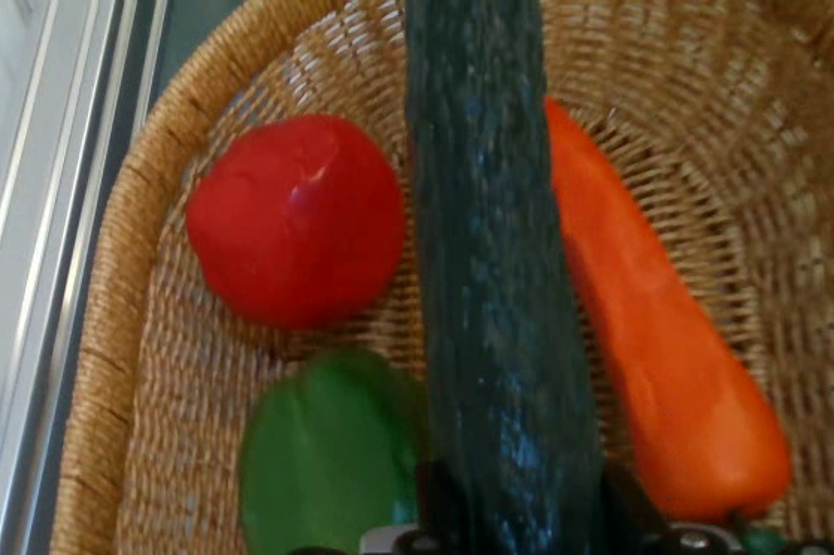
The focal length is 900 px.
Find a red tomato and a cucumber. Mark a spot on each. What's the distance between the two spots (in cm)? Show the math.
Red tomato: at (294, 217), depth ≈ 30.0 cm
Cucumber: at (510, 391), depth ≈ 16.5 cm
Difference in the image plane ≈ 7.2 cm
Depth difference = 30.0 - 16.5 = 13.5 cm
Distance = √(difference in the image plane² + depth difference²) = √(7.2² + 13.5²) = 15.3 cm
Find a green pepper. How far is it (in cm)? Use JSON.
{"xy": [334, 446], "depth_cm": 26.7}
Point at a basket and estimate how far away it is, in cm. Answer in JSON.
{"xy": [706, 96], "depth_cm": 31.9}
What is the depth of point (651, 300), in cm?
28.3
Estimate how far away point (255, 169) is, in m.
0.309
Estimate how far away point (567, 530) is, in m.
0.159
